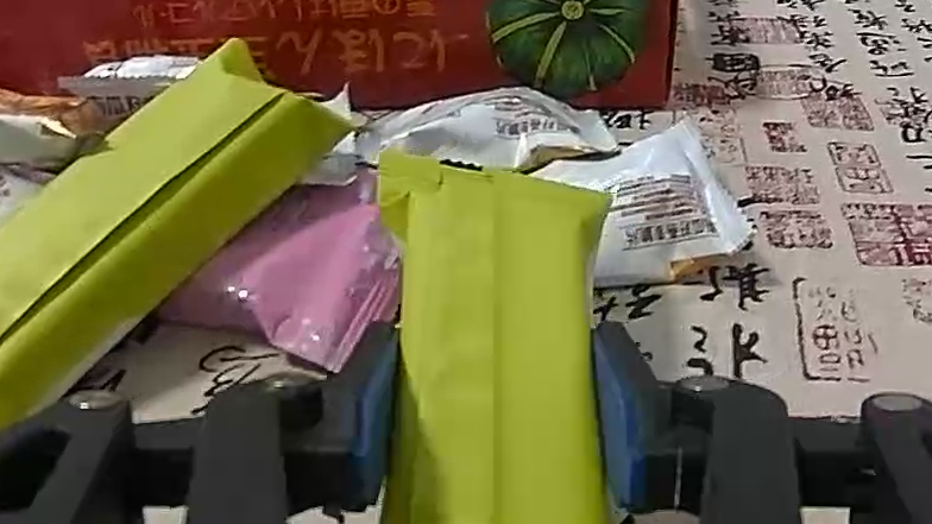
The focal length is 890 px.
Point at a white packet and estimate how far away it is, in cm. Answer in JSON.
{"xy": [674, 219], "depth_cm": 23.8}
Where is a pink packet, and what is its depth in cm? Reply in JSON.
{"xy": [312, 272], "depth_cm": 22.4}
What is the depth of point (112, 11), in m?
0.330
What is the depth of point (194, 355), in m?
0.217
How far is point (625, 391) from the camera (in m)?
0.107
